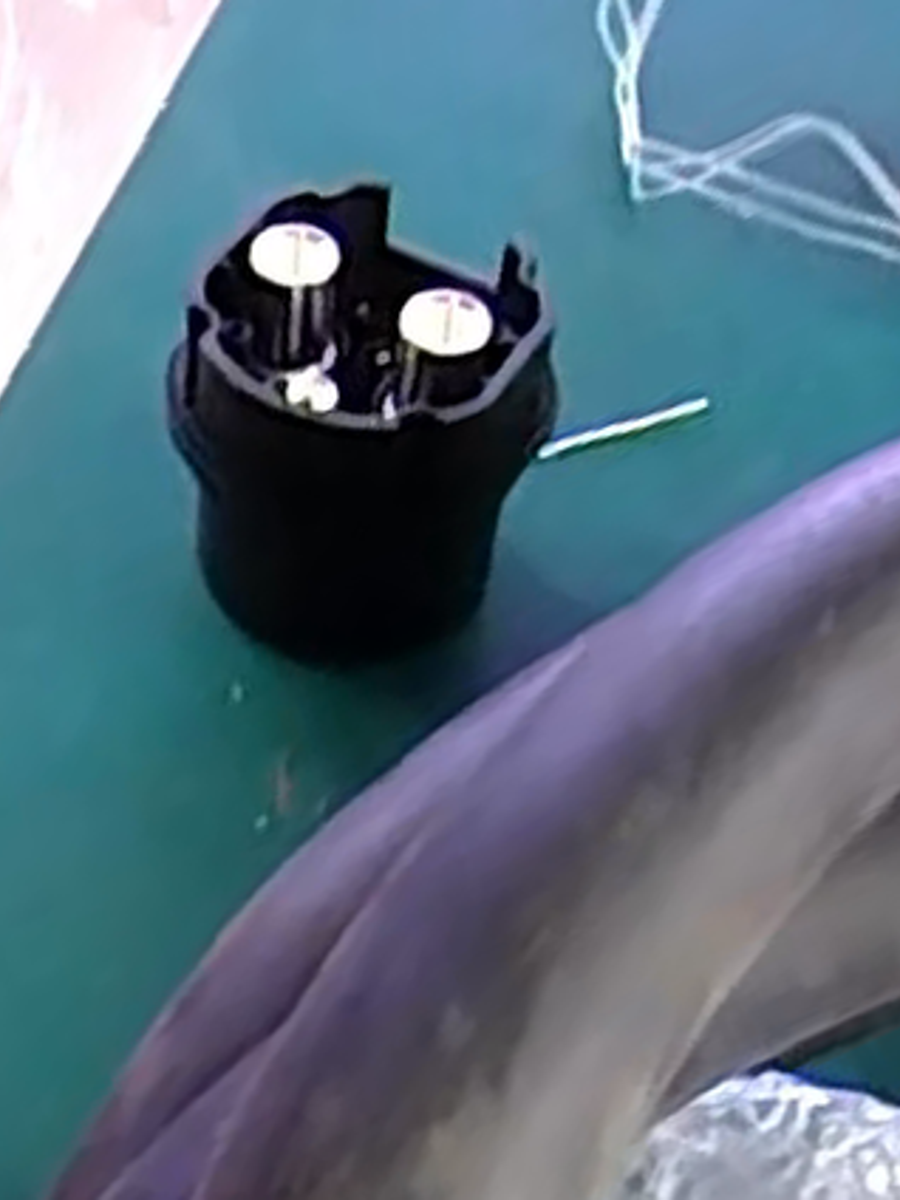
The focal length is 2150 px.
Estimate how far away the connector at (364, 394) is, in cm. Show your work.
Edges: (367, 181), (367, 662)
Real size: about 9.8 cm
Apparent size = 662 - 181 = 481 px
Distance = focal length * real size / apparent size = 2150 * 9.8 / 481 = 43.8 cm
